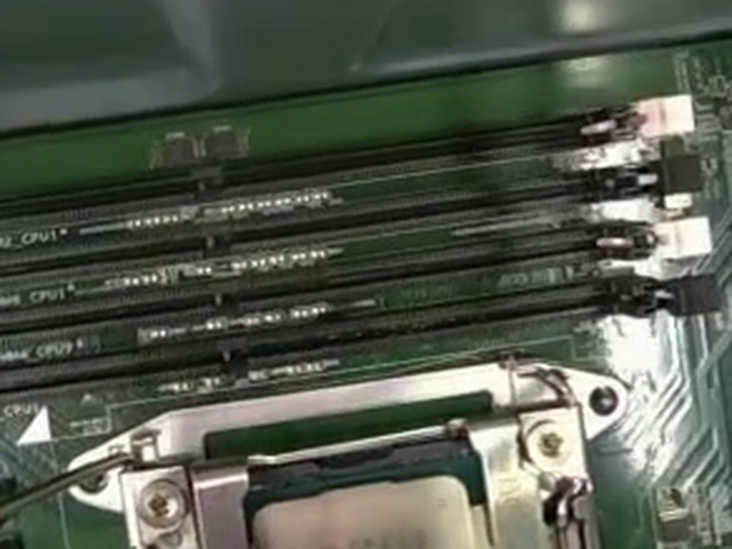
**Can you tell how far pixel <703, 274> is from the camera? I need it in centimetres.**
About 17.3 centimetres.

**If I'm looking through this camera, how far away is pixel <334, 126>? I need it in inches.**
About 7.0 inches.

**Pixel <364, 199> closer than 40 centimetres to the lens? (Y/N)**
Y.

